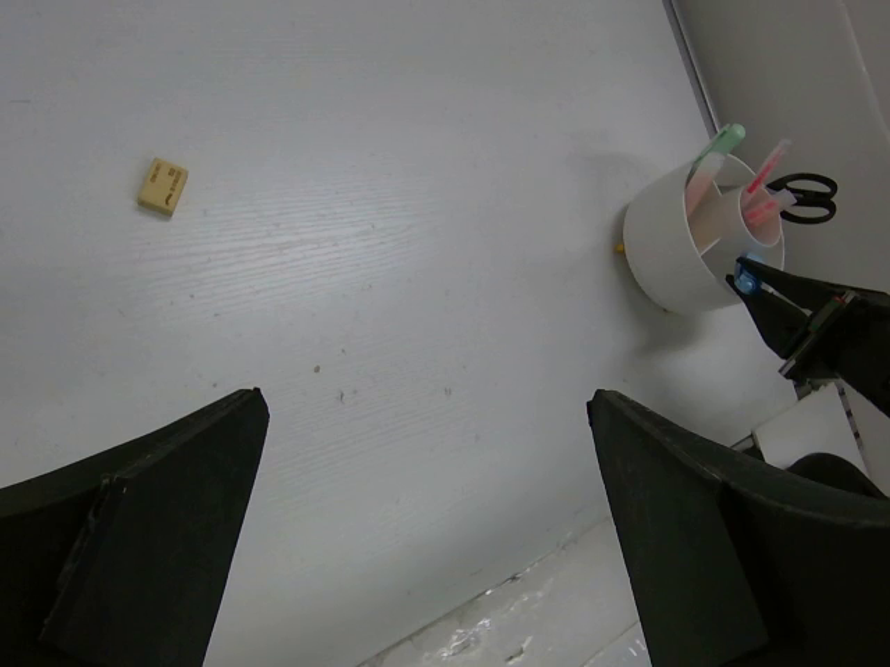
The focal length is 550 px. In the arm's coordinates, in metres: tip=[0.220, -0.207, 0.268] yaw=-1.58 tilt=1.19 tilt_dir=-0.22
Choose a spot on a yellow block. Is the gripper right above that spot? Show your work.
Yellow block: pixel (164, 179)
Spot straight below the gripper: (269, 447)
Error right in the picture ≈ -0.084 m
Error up in the picture ≈ 0.173 m
Picture right, in the arm's axes = (cos(yaw), sin(yaw)) = (cos(-1.58), sin(-1.58)) = (-0.009, -1.000)
Picture up, in the arm's axes = (-sin(yaw), cos(yaw)) = (1.000, -0.009)
Move = error right * picture right + error up * picture up = -0.084 * (-0.009, -1.000) + 0.173 * (1.000, -0.009) = (0.174, 0.082) m
New position = tip + move = (0.220, -0.207) + (0.174, 0.082) = (0.394, -0.125) m
Distance to move = sqrt(0.174^2 + 0.082^2) = 0.192 m
Lined up (within 0.02 m)? 0.192 >= 0.02, so no
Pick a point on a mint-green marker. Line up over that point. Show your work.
Mint-green marker: pixel (725, 142)
Spot straight below the gripper: (269, 447)
Error right in the picture ≈ 0.343 m
Error up in the picture ≈ 0.262 m
Picture right, in the arm's axes = (cos(yaw), sin(yaw)) = (cos(-1.58), sin(-1.58)) = (-0.009, -1.000)
Picture up, in the arm's axes = (-sin(yaw), cos(yaw)) = (1.000, -0.009)
Move = error right * picture right + error up * picture up = 0.343 * (-0.009, -1.000) + 0.262 * (1.000, -0.009) = (0.259, -0.345) m
New position = tip + move = (0.220, -0.207) + (0.259, -0.345) = (0.479, -0.552) m
Distance to move = sqrt(0.259^2 + (-0.345)^2) = 0.431 m
Lined up already (within 0.02 m)? 0.431 >= 0.02, so no
